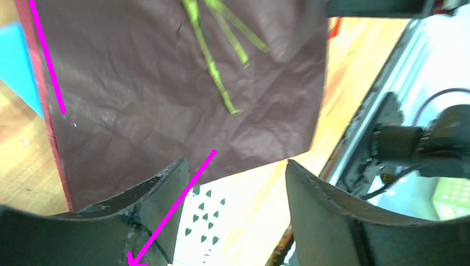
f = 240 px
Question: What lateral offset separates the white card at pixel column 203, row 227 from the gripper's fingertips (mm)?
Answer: 33 mm to the left to line up with the white card at pixel column 203, row 227.

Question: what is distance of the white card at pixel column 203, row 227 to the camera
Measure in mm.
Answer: 228 mm from the camera.

